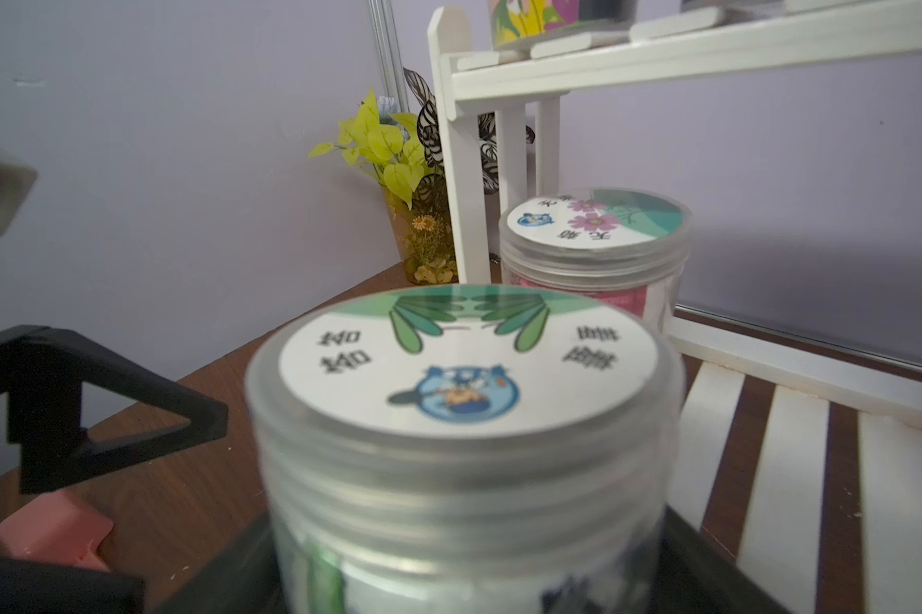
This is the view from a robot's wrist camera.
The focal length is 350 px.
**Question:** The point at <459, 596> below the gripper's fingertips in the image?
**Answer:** yes

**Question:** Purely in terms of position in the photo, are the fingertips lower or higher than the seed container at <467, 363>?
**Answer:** lower

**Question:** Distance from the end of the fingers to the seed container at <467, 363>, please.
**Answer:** 2.0 in

